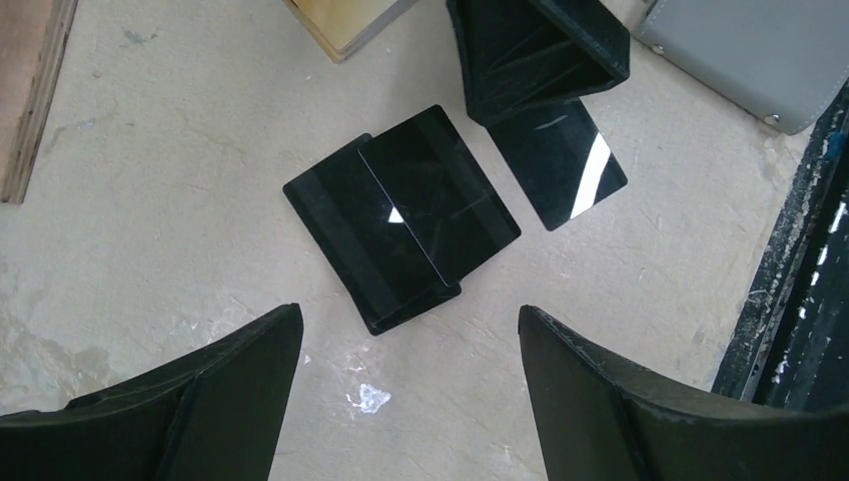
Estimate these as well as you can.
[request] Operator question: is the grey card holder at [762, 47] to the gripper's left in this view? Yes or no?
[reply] no
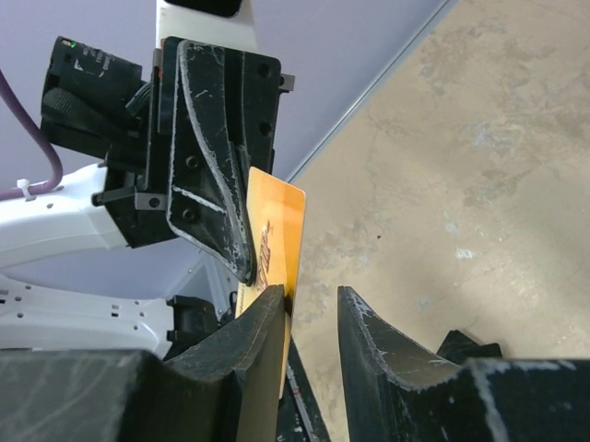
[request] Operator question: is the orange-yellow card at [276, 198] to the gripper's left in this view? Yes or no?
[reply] yes
